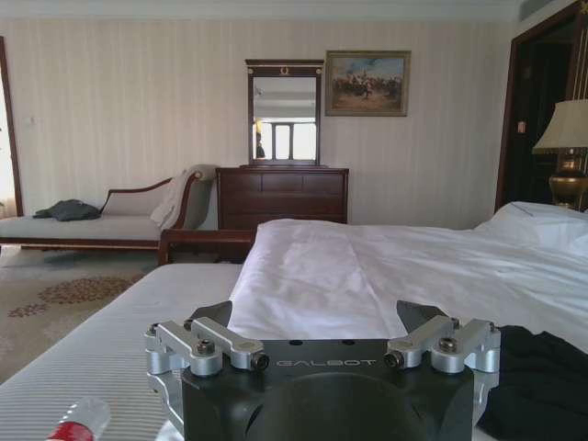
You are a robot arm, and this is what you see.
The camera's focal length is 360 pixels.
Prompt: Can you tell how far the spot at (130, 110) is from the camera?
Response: 347.3 centimeters.

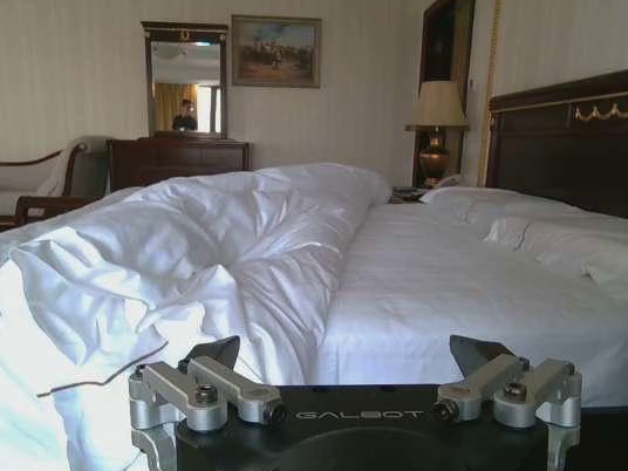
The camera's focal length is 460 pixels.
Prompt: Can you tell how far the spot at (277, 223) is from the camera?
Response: 110.0 centimeters.

